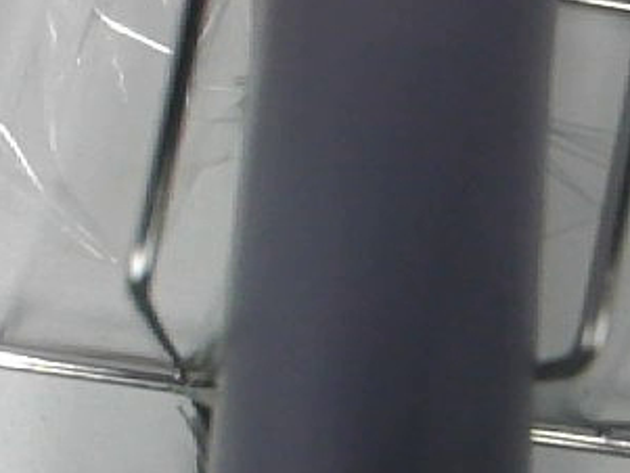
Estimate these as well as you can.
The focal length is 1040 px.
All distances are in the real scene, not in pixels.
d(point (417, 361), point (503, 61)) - 0.028 m
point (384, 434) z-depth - 0.087 m
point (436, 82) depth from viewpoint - 0.093 m
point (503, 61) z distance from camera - 0.096 m
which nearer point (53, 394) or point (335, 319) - point (335, 319)
